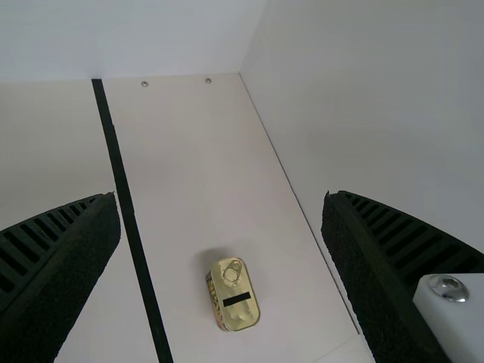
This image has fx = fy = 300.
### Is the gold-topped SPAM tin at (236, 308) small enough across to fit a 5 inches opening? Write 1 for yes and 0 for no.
1

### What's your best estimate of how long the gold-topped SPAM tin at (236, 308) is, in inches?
3.9 inches

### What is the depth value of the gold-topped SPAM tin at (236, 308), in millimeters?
422 millimeters

